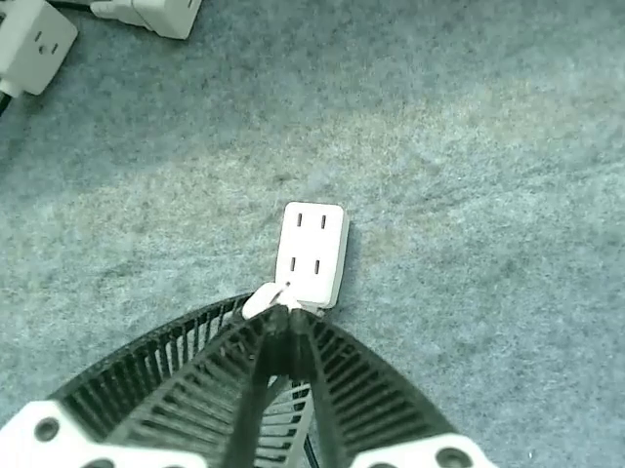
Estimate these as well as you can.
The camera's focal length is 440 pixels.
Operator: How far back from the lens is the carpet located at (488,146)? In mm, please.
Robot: 230 millimetres
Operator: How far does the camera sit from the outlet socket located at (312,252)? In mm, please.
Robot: 209 millimetres
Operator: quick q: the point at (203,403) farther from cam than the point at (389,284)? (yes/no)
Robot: no
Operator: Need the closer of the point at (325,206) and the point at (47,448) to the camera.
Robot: the point at (47,448)
